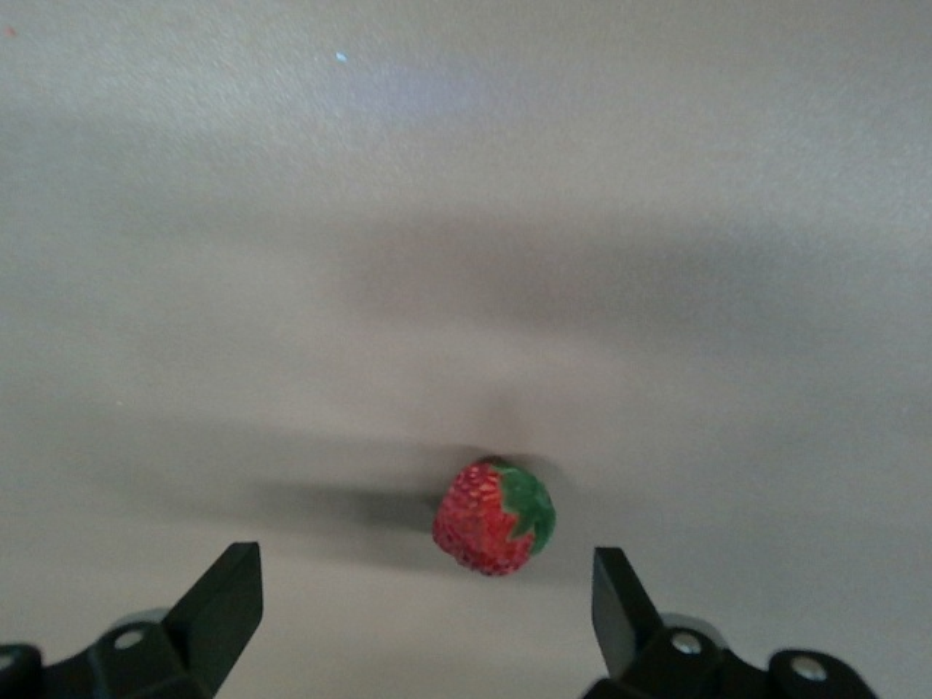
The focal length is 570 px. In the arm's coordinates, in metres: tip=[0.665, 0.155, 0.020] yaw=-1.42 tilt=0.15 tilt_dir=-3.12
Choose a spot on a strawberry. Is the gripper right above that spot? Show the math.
Strawberry: pixel (497, 517)
Spot straight below the gripper: (434, 543)
Gap right in the image: about 0.018 m
Gap up in the image: about 0.013 m
Image right, in the arm's axes = (cos(yaw), sin(yaw)) = (cos(-1.42), sin(-1.42)) = (0.150, -0.989)
Image up, in the arm's axes = (-sin(yaw), cos(yaw)) = (0.989, 0.150)
Move = gap right * image right + gap up * image up = 0.018 * (0.150, -0.989) + 0.013 * (0.989, 0.150) = (0.016, -0.016) m
Target = tip + move = (0.665, 0.155) + (0.016, -0.016) = (0.681, 0.139) m
Distance to move = sqrt(0.016^2 + (-0.016)^2) = 0.023 m
Lined up (within 0.02 m)? 0.023 >= 0.02, so no
